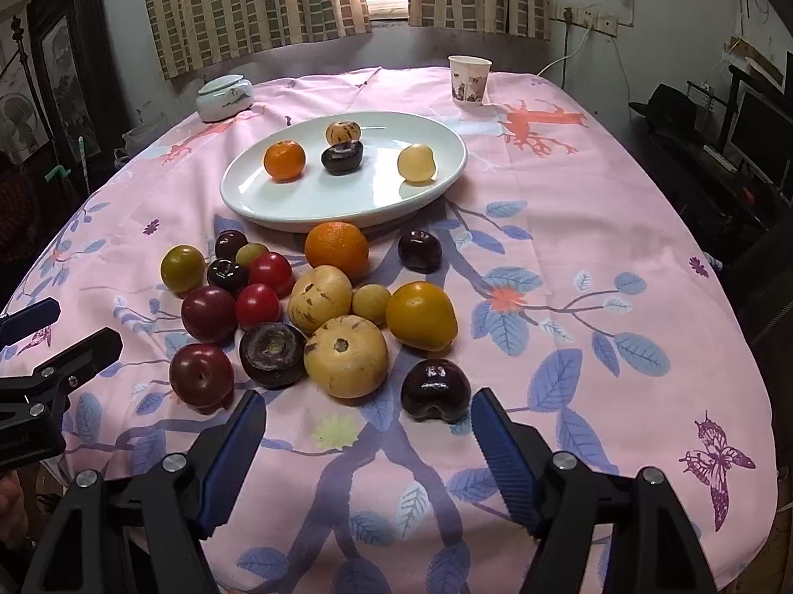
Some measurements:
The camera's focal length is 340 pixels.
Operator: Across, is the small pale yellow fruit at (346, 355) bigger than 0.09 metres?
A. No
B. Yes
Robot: A. No
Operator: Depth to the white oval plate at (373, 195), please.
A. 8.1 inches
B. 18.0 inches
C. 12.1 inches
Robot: C. 12.1 inches
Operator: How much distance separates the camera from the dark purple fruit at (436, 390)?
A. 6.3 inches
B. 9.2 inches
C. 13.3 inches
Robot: A. 6.3 inches
